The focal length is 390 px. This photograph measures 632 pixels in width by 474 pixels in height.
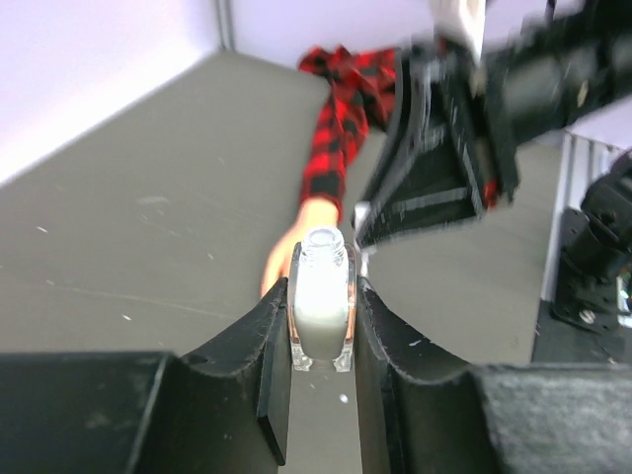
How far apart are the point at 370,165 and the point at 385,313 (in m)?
0.512

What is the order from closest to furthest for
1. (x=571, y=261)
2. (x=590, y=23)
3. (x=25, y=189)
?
1. (x=590, y=23)
2. (x=571, y=261)
3. (x=25, y=189)

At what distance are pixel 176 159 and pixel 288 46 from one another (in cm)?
40.7

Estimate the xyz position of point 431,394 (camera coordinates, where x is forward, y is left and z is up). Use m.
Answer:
(0.043, -0.012, -0.018)

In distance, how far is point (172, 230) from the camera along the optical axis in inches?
19.50

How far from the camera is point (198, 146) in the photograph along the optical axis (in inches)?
24.06

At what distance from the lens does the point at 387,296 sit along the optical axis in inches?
17.58

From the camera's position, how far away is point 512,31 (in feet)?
2.067

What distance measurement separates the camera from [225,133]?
63.7 centimetres

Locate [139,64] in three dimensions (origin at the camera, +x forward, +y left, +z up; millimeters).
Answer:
(701, 332, 317)

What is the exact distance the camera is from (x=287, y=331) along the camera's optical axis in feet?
0.371

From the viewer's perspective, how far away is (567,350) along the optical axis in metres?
0.410

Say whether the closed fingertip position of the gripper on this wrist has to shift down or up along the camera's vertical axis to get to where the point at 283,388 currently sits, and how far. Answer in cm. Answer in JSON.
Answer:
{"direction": "down", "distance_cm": 2.2}

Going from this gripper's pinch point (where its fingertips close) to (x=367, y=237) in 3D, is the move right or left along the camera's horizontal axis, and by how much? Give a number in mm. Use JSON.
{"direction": "right", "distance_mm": 30}

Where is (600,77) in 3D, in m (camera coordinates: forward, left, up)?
(0.193, -0.141, 0.081)

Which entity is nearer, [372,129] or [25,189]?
[25,189]

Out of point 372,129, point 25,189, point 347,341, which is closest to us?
point 347,341

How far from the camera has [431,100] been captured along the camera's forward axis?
0.636 ft

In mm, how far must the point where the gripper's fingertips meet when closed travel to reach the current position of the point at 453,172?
123

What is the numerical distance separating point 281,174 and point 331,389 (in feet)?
1.061

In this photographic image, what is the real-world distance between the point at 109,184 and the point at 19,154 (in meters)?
0.152

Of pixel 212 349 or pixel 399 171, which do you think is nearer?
pixel 212 349

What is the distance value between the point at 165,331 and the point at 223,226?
15.5 cm

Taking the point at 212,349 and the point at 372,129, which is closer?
the point at 212,349

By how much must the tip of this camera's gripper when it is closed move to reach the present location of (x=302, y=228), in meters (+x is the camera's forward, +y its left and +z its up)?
(0.307, 0.023, 0.030)

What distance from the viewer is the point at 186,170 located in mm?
573

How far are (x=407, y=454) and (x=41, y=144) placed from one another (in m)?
0.709
